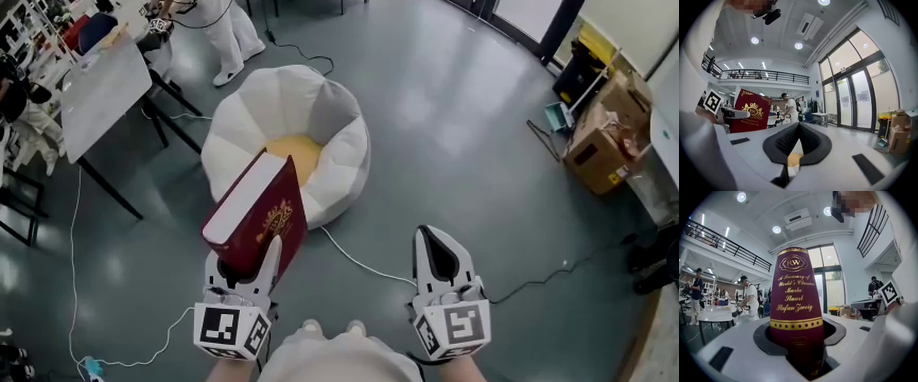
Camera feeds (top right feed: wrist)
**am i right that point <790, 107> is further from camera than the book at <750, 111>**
yes

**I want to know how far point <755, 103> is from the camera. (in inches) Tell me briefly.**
Point <755, 103> appears at a camera distance of 8.6 inches.

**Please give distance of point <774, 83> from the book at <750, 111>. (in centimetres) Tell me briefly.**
A straight line from point <774, 83> to the book at <750, 111> would be 362.9 centimetres long.

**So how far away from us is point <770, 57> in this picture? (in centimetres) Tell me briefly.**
The distance between the lens and point <770, 57> is 383.2 centimetres.

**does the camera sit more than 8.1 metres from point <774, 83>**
no

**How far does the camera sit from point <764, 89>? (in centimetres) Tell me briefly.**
Point <764, 89> appears at a camera distance of 431.5 centimetres.

